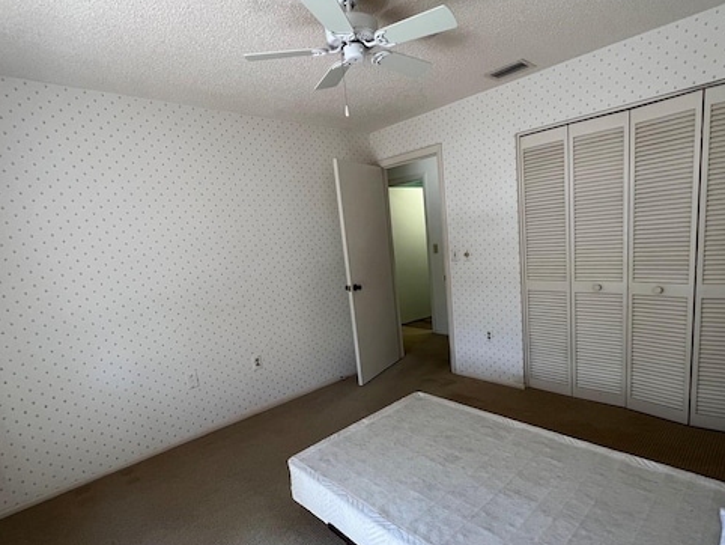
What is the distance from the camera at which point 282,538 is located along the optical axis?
1.78 m

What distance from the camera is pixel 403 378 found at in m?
3.55

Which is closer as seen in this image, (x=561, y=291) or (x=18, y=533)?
(x=18, y=533)

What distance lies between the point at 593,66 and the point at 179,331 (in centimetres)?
329

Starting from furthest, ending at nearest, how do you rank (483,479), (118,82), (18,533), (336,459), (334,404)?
(334,404)
(118,82)
(18,533)
(336,459)
(483,479)

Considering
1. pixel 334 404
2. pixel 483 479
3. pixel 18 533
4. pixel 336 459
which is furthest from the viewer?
pixel 334 404

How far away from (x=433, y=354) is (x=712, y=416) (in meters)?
2.49

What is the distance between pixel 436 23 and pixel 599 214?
173 cm

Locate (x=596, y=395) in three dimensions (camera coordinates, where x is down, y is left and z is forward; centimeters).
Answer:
(92, -175, 261)

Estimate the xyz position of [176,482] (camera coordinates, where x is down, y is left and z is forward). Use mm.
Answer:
(1269, 1095, 2363)

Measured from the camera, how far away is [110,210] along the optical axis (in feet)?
8.64

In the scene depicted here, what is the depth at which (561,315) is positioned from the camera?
2744mm

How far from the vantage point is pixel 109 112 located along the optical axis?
104 inches

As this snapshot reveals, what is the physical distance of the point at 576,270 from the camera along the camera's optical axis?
2.63 metres

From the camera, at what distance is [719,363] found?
6.63ft

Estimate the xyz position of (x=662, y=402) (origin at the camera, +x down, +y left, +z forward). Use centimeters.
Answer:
(86, -199, 227)

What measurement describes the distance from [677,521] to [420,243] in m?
5.23

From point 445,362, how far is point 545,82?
8.53 feet

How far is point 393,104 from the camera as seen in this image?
3.15 meters

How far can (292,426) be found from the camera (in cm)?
288

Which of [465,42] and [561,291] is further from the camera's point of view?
[561,291]

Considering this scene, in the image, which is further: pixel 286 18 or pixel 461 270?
pixel 461 270

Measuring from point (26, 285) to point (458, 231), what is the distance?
9.53ft
